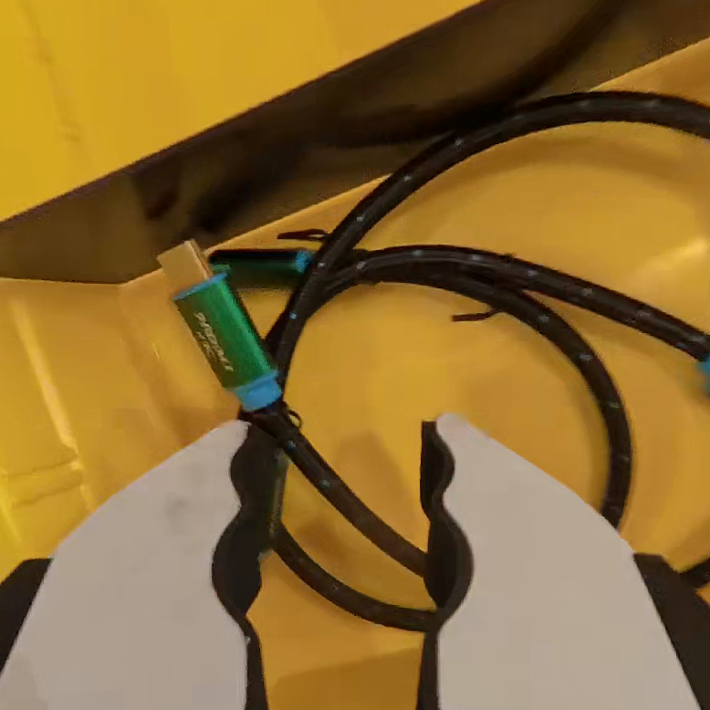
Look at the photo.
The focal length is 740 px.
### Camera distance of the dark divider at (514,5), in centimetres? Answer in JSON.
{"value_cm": 13.0}

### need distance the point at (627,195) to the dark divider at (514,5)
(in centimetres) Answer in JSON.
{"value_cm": 8.1}

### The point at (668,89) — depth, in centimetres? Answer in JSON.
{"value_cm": 19.3}

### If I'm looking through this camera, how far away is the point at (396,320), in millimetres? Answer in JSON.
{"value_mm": 210}

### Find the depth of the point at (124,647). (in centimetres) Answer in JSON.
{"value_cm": 7.6}

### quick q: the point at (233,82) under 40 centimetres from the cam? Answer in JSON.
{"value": true}

